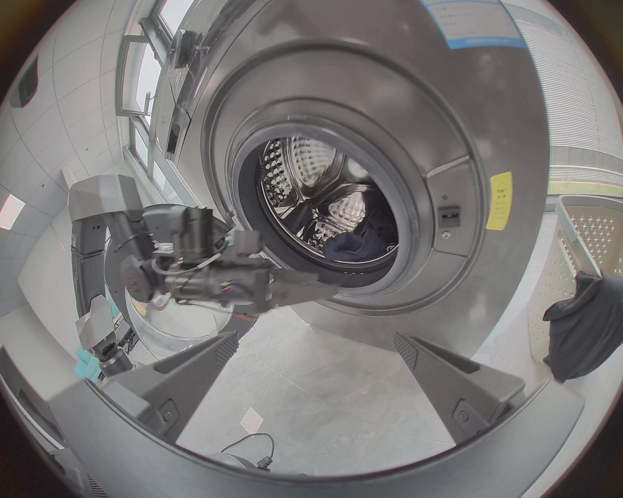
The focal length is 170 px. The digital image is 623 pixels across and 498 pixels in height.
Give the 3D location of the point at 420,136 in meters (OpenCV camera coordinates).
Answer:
(0.086, -0.089, 0.105)

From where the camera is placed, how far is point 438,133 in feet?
0.307

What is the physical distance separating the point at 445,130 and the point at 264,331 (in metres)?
0.897

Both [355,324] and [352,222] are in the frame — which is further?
[352,222]

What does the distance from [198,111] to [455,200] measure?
0.339 m

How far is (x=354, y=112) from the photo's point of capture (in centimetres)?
11.9

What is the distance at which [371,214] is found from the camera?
18.02 inches

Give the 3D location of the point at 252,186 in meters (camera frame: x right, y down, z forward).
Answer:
(-0.115, -0.119, 0.302)

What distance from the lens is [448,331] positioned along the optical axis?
0.794 feet

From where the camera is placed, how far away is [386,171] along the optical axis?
13.9cm

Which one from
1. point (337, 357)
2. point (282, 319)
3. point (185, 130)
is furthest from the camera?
point (282, 319)

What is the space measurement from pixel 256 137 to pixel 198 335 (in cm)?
52.1

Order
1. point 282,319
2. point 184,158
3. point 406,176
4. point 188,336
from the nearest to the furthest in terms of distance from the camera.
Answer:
1. point 406,176
2. point 184,158
3. point 188,336
4. point 282,319

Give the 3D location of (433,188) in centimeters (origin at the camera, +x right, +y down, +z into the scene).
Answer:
(11.0, -5.5, 12.8)

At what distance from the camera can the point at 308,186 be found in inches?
22.67

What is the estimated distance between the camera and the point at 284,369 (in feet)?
1.829

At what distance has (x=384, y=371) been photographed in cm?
40.8

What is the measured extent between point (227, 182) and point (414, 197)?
29.4cm

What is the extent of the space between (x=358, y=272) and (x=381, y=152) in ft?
0.850

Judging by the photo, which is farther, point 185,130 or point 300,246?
point 300,246

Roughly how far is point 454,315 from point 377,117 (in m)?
0.294

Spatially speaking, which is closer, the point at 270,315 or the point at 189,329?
the point at 189,329

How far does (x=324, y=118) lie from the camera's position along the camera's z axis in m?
0.132
